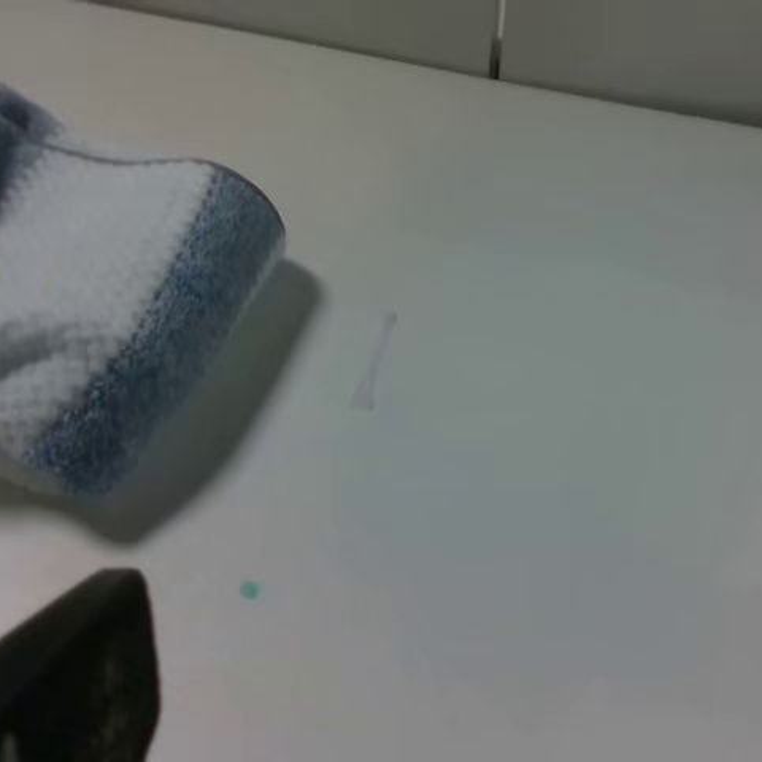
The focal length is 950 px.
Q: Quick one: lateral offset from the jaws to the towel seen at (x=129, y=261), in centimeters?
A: left 16.1
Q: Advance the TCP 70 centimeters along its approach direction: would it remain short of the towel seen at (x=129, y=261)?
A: No
